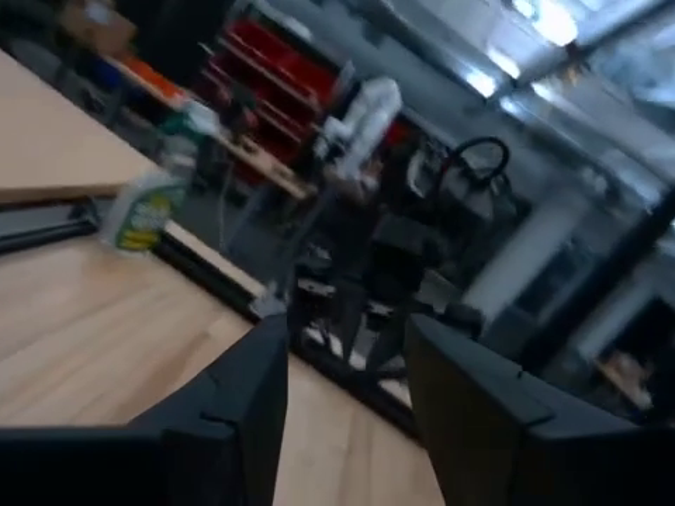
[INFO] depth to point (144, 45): 3.355 m.
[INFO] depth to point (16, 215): 0.612 m.
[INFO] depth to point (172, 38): 3.536 m.
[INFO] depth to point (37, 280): 0.552 m.
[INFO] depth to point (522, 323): 2.067 m.
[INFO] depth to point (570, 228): 5.188 m.
